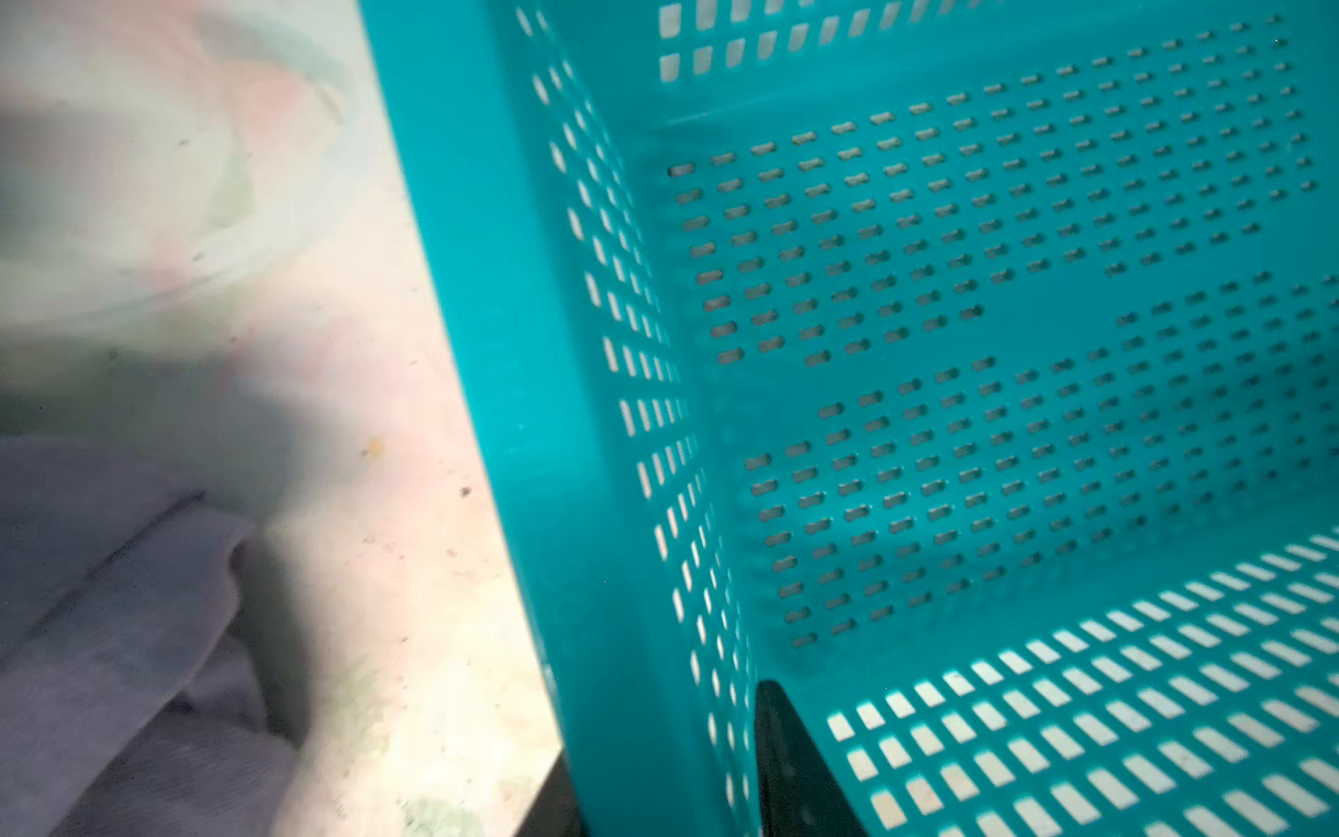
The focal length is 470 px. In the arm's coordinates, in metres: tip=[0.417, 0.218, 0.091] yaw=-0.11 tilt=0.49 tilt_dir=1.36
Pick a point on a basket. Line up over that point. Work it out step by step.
Basket: pixel (508, 363)
Where the gripper would land: (663, 604)
Offset right in the image ~ -0.021 m
Offset up in the image ~ 0.058 m
Image right, in the arm's axes = (cos(yaw), sin(yaw)) = (cos(-0.11), sin(-0.11)) = (0.994, -0.110)
Image up, in the arm's axes = (-sin(yaw), cos(yaw)) = (0.110, 0.994)
Move = offset right * image right + offset up * image up = -0.021 * (0.994, -0.110) + 0.058 * (0.110, 0.994) = (-0.014, 0.060) m
New position = tip + move = (0.417, 0.218) + (-0.014, 0.060) = (0.403, 0.278) m
Distance to move = sqrt((-0.014)**2 + 0.060**2) = 0.062 m
Lined up to begin with (within 0.02 m)? 0.062 >= 0.02, so no
